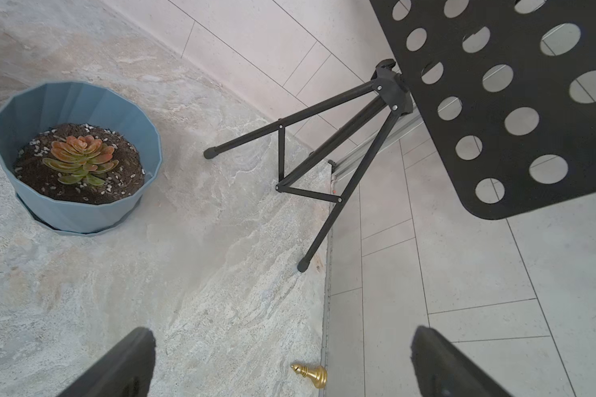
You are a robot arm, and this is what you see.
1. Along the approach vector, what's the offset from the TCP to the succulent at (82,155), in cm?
Something like 21.6cm.
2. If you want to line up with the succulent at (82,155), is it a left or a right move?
Left, no doubt.
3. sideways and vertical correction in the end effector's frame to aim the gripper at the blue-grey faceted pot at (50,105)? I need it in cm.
You'd move 25.4cm left and 3.1cm up.
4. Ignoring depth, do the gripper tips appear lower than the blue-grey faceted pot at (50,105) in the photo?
Yes.
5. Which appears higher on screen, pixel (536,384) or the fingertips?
In the photo, the fingertips appear higher than pixel (536,384).
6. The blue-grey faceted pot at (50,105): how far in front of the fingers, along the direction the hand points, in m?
I'd say 0.236m.
